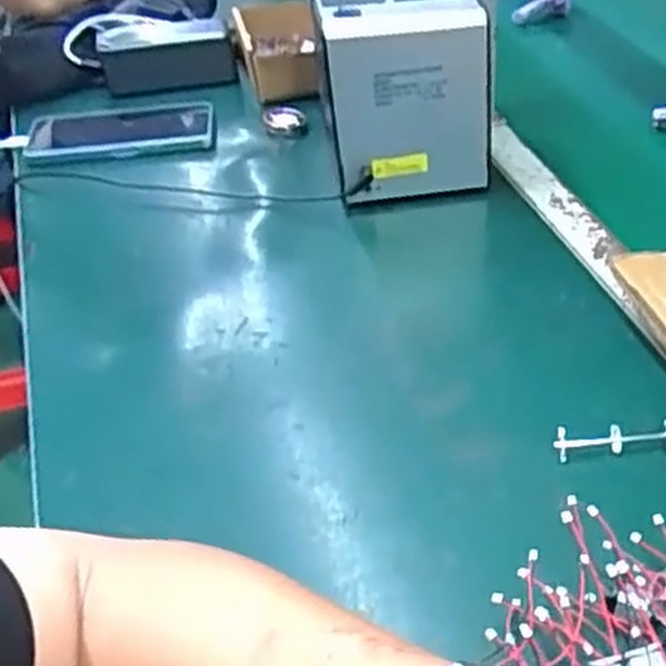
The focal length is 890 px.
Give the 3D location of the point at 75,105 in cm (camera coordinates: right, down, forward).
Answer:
(-24.9, -22.3, 98.6)

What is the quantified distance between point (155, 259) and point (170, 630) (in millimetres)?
484

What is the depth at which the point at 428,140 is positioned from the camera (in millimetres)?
735

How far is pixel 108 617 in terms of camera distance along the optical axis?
13.55 inches

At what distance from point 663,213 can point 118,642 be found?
794mm

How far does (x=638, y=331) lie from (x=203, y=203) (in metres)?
0.392

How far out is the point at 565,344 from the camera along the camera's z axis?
0.587 meters

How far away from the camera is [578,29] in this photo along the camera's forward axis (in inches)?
45.57

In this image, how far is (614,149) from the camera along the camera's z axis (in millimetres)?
929

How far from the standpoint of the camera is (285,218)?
781mm

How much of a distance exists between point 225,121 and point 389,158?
26.1cm

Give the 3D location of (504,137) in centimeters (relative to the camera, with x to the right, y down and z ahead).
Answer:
(17.1, -18.7, 87.7)

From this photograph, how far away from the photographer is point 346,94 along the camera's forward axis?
715 mm

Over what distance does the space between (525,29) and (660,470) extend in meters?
0.795

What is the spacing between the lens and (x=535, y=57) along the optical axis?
1.158 metres

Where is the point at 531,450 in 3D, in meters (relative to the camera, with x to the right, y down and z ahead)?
(0.118, 0.070, 0.512)

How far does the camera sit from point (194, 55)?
974 mm
